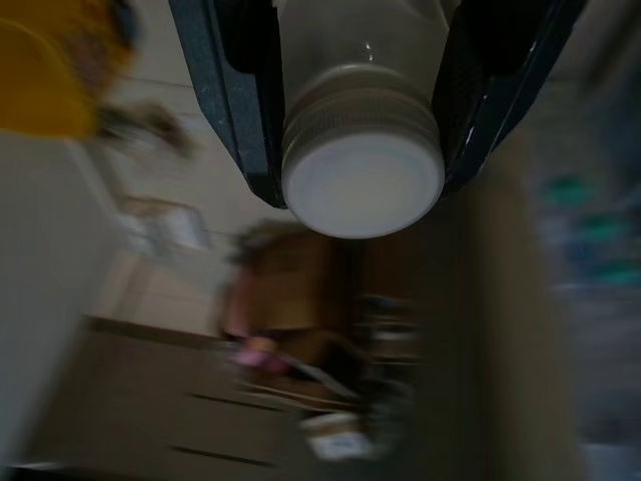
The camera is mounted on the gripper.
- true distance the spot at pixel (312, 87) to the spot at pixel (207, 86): 2.3cm
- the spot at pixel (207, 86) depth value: 6.5cm
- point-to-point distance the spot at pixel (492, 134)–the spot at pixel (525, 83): 1.1cm
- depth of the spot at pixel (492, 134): 7.4cm
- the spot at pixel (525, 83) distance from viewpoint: 6.5cm
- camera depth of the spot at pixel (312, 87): 7.9cm
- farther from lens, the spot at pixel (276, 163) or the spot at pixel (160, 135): The spot at pixel (160, 135)
